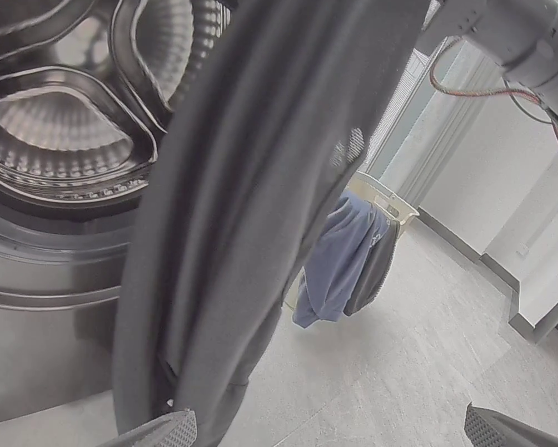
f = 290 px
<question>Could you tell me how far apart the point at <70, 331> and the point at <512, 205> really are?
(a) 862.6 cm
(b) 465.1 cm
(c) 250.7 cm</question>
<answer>(c)</answer>
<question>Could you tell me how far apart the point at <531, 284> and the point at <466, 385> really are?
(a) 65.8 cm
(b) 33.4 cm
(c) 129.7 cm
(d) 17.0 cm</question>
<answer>(c)</answer>
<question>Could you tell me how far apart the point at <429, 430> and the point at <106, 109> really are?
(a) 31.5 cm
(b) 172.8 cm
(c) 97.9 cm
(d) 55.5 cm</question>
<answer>(c)</answer>
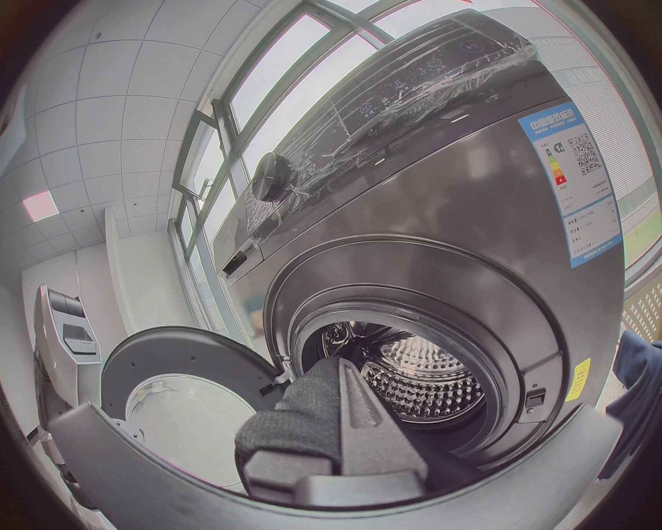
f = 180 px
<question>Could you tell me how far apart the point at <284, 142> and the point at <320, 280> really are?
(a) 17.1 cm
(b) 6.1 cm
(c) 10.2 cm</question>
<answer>(a)</answer>
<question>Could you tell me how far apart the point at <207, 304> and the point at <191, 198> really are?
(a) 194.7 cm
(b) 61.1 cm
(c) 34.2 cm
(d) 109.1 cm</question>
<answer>(a)</answer>
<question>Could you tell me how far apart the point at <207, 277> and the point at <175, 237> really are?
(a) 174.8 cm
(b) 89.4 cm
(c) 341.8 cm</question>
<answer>(a)</answer>
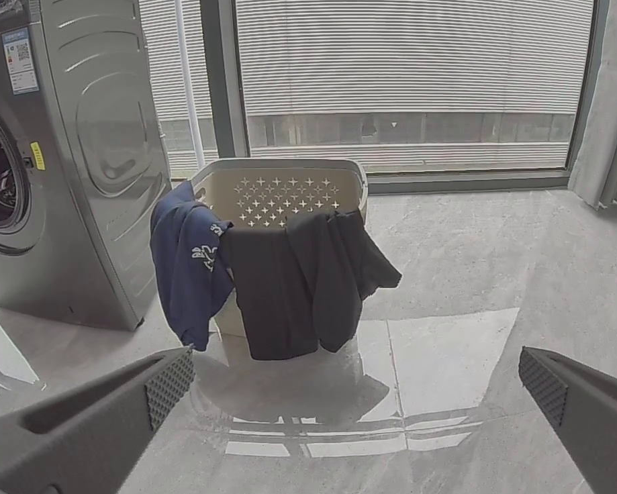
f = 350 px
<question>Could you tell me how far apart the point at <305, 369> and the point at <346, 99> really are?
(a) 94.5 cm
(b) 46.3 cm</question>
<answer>(a)</answer>
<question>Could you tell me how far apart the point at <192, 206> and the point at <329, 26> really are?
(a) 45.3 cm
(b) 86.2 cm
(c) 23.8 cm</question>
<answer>(b)</answer>
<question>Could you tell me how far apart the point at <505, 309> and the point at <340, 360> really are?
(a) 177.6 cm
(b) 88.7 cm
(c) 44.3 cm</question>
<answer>(c)</answer>
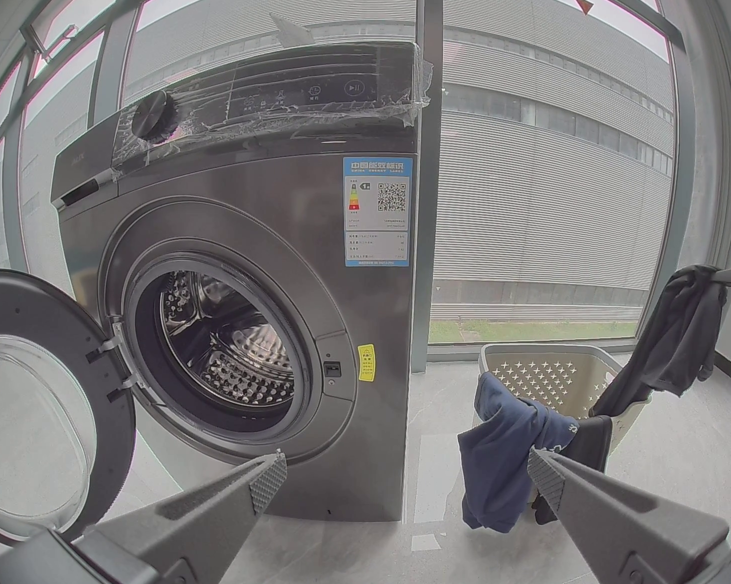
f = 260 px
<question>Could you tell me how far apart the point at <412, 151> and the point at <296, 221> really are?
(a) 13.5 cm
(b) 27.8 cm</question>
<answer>(a)</answer>
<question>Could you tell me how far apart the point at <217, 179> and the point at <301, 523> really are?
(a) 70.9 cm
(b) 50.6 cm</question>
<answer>(a)</answer>
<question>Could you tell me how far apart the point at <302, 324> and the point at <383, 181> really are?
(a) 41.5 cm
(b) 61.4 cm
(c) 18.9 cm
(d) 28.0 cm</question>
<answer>(c)</answer>
